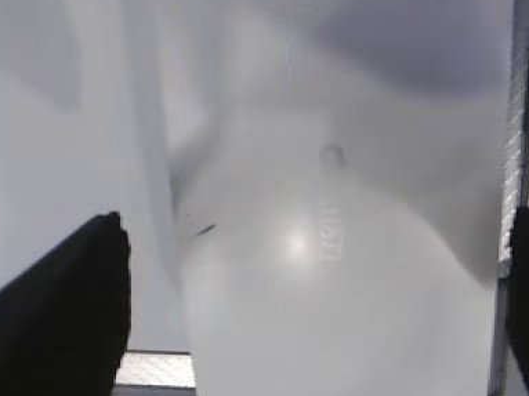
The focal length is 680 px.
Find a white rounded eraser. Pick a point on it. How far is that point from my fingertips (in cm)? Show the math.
Where the fingertips would meet: pixel (315, 253), depth ≈ 12.1 cm
White rounded eraser: pixel (333, 123), depth ≈ 12.1 cm
Forward = object depth - fingertip depth = 12.1 - 12.1 = 0.0 cm
Right of the fingertips ≈ 0.3 cm
Down from the fingertips ≈ -2.3 cm
Distance = sqrt(forward^2 + right^2 + down^2) = sqrt(0.0^2 + 0.3^2 + (-2.3)^2) = 2.3 cm
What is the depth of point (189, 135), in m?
0.124
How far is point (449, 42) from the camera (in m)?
0.117
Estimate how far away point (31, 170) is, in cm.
16.6
